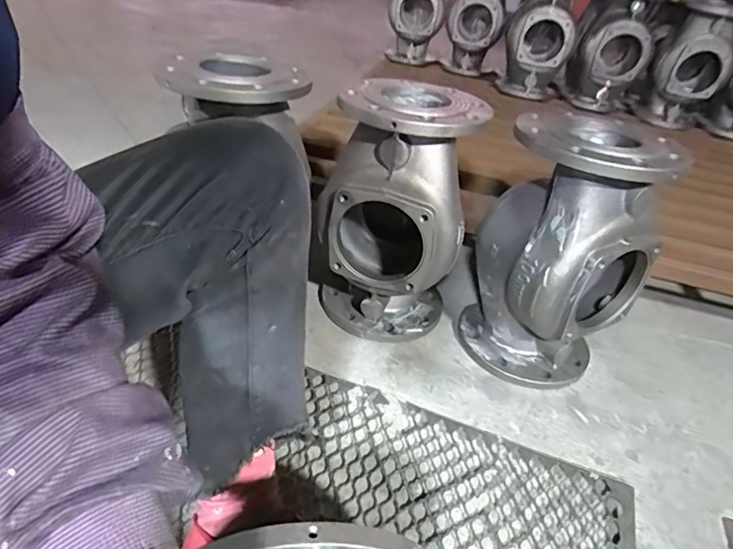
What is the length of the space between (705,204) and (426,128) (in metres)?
0.844

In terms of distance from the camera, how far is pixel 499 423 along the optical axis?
0.682m

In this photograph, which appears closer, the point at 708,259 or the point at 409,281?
the point at 409,281

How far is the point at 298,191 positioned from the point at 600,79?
1.866 m

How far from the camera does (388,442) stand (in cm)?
63.7

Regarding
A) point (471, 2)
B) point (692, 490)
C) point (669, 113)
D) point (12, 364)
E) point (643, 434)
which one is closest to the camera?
point (12, 364)

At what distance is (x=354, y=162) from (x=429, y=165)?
0.112 metres

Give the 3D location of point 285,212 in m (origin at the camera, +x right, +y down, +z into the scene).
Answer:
(-0.061, -0.047, 0.365)

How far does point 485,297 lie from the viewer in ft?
2.611

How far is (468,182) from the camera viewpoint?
3.608 ft

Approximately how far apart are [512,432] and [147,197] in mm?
565

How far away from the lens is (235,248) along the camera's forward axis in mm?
352

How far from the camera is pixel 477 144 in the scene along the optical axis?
1.116 meters

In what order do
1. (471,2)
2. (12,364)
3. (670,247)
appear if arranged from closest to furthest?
(12,364), (670,247), (471,2)

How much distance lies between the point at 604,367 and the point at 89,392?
2.614 feet

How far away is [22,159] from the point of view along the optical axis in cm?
22.6

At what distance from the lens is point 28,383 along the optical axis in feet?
0.730

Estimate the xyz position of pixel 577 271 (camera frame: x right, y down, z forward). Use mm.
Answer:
(265, -4, 607)

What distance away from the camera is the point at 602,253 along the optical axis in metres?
0.604

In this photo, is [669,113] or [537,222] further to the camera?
[669,113]

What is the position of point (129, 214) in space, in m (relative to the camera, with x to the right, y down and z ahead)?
(-0.165, -0.041, 0.336)

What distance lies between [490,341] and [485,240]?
177 mm

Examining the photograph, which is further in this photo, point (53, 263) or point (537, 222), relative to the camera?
point (537, 222)
